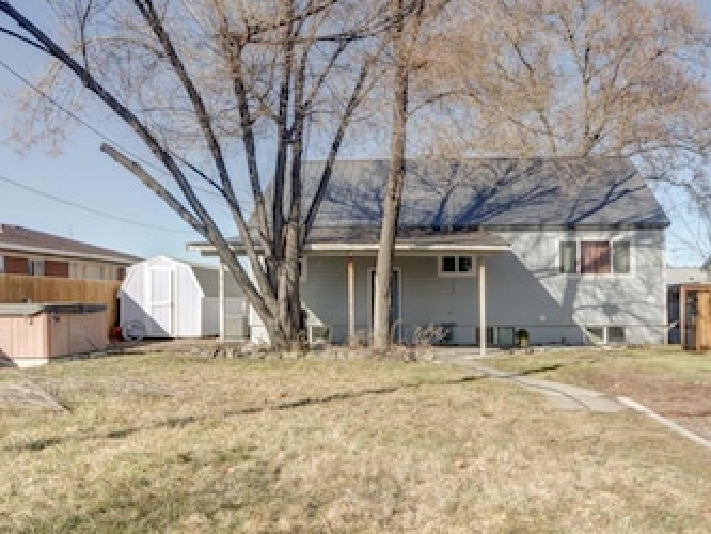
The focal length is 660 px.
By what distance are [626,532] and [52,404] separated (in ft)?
20.4

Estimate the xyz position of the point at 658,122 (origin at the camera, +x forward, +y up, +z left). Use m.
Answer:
(24.09, 5.31, -11.30)

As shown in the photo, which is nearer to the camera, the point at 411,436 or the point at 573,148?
the point at 411,436

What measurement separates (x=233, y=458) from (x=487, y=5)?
11190 millimetres

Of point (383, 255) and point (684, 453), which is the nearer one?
point (684, 453)

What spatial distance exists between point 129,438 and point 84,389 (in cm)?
334

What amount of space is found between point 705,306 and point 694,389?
8.24 metres

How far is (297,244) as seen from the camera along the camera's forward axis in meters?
15.1

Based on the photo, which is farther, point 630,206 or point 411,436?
point 630,206

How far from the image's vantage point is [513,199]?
67.4ft

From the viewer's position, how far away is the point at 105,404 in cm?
776

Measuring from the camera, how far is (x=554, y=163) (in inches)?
841

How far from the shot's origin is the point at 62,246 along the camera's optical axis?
28.0 meters

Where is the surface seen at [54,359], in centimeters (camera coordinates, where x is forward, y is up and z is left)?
(1394, -196, 616)

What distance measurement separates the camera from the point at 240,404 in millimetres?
8029

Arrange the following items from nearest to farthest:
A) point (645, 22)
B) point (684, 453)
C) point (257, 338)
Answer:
point (684, 453)
point (257, 338)
point (645, 22)

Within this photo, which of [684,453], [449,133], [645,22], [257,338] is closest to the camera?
[684,453]

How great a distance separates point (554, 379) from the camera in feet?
37.4

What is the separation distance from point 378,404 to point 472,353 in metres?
8.57

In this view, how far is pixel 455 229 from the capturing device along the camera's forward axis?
1960 cm

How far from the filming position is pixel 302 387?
969 cm

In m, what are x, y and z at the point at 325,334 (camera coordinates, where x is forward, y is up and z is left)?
(18.33, -1.91, 0.78)

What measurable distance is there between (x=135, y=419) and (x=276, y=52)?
838 centimetres
